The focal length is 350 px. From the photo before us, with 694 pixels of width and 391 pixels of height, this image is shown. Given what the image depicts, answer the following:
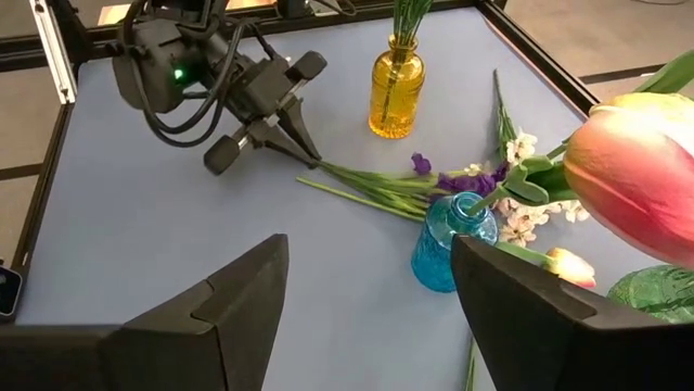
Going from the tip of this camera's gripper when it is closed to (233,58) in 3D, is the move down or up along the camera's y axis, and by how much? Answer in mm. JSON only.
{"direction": "up", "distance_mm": 153}

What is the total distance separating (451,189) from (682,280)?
209mm

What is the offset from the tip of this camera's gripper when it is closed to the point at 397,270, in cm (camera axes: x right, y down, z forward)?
(4.3, 6.2, 25.7)

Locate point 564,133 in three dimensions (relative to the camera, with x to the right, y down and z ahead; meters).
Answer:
(0.306, -0.084, 0.490)

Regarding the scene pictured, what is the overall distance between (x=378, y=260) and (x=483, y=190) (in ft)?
0.472

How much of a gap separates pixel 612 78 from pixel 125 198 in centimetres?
246.1

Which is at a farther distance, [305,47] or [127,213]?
[305,47]

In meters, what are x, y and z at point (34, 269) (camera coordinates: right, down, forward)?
(-0.324, 0.080, 0.363)

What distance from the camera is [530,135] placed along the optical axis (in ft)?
1.585

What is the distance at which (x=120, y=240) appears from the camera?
0.384 meters

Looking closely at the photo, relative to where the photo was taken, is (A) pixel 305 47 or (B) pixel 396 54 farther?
(A) pixel 305 47

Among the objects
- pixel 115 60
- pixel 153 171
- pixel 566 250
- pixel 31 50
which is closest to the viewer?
pixel 115 60

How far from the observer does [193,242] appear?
0.384 metres

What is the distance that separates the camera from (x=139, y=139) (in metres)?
0.477

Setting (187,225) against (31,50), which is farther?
(31,50)

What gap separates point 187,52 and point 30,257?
0.274 metres

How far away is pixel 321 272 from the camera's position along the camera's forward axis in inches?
14.35

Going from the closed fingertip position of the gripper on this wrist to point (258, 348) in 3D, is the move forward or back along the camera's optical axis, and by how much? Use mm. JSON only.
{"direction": "back", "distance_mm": 29}

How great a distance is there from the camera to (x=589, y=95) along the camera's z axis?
51.8 cm

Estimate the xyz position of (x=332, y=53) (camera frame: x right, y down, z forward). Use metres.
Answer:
(-0.023, -0.238, 0.603)

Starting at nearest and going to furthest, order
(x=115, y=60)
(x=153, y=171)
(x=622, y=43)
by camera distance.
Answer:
(x=115, y=60)
(x=153, y=171)
(x=622, y=43)

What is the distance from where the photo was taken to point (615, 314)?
60 millimetres

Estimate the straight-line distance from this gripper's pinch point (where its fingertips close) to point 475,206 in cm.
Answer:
19.4

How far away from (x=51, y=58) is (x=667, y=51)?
2991mm

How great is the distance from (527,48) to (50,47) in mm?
753

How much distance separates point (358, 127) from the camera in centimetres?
49.4

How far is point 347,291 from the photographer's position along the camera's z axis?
352mm
